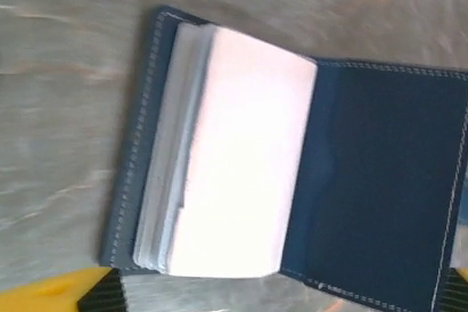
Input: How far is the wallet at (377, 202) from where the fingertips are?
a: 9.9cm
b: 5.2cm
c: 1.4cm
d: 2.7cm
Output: a
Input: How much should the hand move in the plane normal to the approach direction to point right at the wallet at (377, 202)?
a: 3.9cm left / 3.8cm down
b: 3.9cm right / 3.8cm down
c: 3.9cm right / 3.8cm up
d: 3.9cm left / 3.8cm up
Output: b
